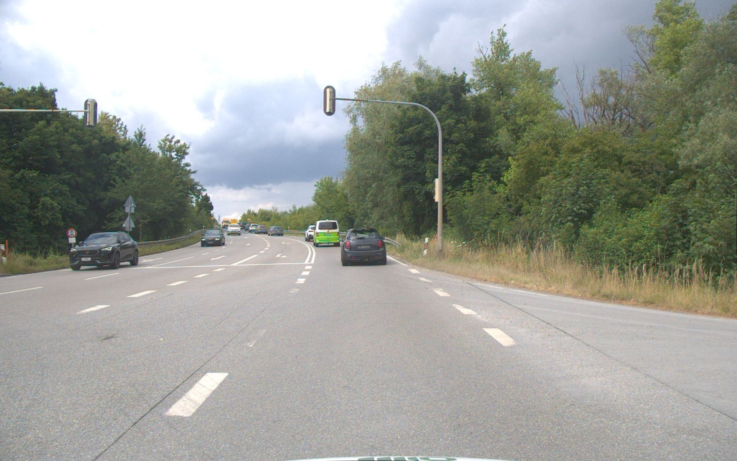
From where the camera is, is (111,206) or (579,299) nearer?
(579,299)

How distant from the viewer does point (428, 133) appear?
35.5 m

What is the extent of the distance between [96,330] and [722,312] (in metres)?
11.8

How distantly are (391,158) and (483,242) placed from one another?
15.0 meters

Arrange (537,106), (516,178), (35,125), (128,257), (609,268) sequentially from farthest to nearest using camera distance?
(35,125), (537,106), (516,178), (128,257), (609,268)

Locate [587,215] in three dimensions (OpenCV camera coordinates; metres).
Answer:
(6.82, -0.33, 19.86)

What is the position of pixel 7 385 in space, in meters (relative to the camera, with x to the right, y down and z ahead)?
(-3.55, 1.47, 6.00)

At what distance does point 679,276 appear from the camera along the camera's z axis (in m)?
14.7

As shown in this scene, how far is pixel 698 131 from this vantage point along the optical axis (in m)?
20.2

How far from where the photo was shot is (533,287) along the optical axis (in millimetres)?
16018

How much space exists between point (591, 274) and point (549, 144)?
2158 centimetres

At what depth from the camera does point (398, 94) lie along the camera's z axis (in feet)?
142

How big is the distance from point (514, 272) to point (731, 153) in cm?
754

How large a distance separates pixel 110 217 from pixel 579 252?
46.1m

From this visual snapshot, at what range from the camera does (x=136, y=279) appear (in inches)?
793

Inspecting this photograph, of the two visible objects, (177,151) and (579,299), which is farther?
(177,151)

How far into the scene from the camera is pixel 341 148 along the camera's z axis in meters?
52.7

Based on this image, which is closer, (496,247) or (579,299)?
(579,299)

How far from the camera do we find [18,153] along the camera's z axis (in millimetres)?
47231

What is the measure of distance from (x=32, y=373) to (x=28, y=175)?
150 feet

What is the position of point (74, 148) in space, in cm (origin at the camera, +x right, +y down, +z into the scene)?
(-2469, -613, 5100)

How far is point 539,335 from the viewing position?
8.94 m

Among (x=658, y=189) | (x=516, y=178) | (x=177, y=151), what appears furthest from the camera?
(x=177, y=151)
